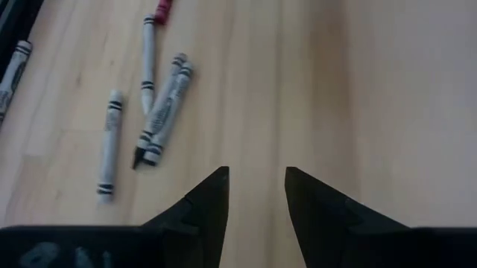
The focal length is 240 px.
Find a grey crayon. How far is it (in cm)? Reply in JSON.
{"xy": [115, 104], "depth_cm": 17.6}
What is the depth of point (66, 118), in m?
0.182
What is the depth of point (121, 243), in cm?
3.4
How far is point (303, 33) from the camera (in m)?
0.182
